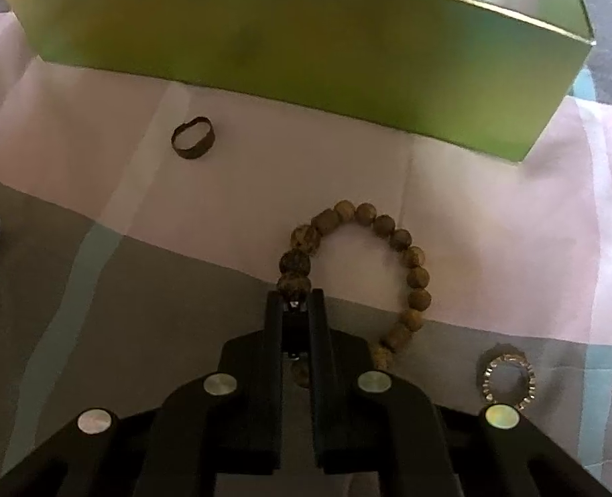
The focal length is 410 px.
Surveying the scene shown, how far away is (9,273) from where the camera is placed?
14.8 centimetres

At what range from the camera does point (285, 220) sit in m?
0.16

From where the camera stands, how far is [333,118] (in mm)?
172

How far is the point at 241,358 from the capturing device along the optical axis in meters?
0.10

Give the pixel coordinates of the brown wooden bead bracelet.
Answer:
(370, 258)

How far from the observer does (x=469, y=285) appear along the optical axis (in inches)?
5.69

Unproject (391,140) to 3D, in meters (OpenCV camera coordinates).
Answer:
(0.036, -0.045, 0.167)

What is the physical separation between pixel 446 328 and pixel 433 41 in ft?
0.33

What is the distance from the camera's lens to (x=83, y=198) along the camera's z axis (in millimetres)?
161

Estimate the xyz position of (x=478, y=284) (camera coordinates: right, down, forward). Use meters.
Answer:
(0.064, 0.015, 0.144)

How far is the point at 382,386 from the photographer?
83mm

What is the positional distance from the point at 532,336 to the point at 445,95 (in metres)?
0.10

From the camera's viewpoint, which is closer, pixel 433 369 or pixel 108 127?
pixel 433 369

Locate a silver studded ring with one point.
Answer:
[507, 378]

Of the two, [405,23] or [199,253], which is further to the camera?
[199,253]

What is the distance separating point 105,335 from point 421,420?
118mm

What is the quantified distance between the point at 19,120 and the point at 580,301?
0.29 m

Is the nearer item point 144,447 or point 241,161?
point 144,447

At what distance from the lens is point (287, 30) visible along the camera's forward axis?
136 millimetres
